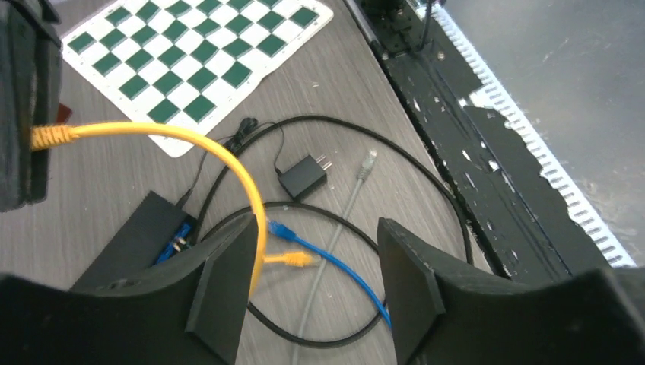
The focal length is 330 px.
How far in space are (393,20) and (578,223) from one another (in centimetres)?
36.7

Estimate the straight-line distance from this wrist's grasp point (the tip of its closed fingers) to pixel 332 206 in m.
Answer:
0.25

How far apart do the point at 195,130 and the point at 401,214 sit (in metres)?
0.30

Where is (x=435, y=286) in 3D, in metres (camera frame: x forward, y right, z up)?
(0.078, 0.027, -0.024)

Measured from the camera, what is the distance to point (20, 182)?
13.4 cm

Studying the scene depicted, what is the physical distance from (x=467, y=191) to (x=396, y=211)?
0.293ft

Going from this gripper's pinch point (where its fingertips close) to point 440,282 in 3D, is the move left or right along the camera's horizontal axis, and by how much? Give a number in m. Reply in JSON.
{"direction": "right", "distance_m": 0.031}

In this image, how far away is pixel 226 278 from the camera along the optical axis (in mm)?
104

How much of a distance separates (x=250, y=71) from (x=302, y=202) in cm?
22.4

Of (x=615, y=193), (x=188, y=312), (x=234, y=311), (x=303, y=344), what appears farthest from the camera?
(x=615, y=193)

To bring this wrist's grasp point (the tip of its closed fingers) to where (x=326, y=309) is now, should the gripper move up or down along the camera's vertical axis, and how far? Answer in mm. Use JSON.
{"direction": "down", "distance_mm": 117}

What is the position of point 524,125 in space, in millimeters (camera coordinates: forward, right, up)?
(420, 260, 74)

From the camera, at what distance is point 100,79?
50.4 cm

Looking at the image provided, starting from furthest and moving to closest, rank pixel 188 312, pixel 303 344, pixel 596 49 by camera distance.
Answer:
1. pixel 596 49
2. pixel 303 344
3. pixel 188 312

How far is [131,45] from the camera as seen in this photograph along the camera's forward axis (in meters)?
0.53

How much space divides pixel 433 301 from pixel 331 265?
0.986 ft

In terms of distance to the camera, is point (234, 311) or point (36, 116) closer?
point (234, 311)

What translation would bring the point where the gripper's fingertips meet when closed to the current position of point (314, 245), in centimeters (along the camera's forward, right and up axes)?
(23.2, -0.6, -5.3)

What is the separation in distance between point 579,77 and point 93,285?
65.7 cm

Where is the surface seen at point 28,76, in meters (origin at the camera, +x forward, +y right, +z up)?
(0.135, -0.121, 0.044)

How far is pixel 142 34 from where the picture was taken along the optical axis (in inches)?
21.08

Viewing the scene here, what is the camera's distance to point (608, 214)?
0.37 meters

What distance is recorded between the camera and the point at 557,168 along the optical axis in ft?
1.29

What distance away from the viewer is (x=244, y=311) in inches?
5.03

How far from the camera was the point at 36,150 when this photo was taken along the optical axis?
14.5 centimetres

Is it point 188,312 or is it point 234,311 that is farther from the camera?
point 234,311

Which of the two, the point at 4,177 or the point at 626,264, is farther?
the point at 626,264
